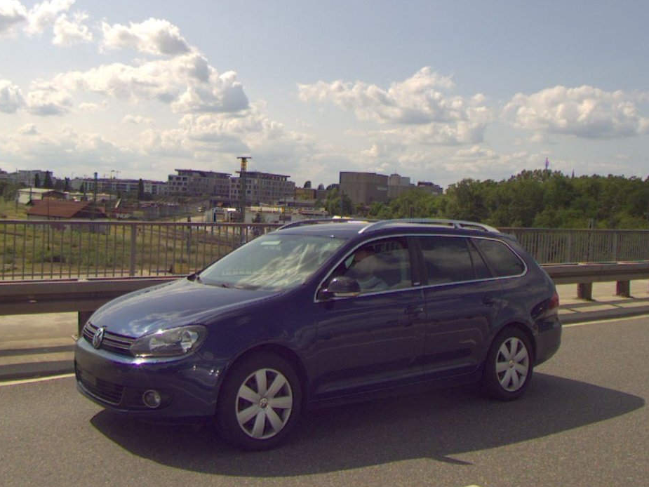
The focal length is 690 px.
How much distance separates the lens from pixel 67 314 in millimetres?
7885

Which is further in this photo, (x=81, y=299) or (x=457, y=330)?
(x=81, y=299)

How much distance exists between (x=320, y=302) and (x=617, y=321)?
7.30 m

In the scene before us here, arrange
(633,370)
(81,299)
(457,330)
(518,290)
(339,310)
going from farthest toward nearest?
1. (633,370)
2. (81,299)
3. (518,290)
4. (457,330)
5. (339,310)

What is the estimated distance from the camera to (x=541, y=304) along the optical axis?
639 centimetres

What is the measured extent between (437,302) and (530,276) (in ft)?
4.68

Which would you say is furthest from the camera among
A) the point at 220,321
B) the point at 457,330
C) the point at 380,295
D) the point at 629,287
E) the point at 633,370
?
the point at 629,287

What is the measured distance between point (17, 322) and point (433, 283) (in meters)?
4.57

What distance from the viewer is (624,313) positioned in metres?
11.7

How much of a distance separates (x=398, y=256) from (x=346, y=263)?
3.35ft

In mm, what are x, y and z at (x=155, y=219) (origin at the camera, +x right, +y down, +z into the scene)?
(-2608, -356, 10394)

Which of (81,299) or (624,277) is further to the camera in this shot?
(624,277)

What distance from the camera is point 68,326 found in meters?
7.29

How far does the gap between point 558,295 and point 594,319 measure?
14.7 feet

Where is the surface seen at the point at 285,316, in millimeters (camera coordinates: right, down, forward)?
(-281, 475, 4758)

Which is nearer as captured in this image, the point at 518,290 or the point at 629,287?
the point at 518,290

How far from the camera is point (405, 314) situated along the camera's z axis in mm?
5355

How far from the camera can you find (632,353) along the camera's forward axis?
8.28 meters

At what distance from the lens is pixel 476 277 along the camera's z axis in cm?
590

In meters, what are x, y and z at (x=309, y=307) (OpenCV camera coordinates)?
(-0.11, 0.43, 4.82)

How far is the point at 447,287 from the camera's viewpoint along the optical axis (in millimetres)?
5729

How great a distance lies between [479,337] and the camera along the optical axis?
5994mm

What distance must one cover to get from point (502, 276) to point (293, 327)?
2330 mm
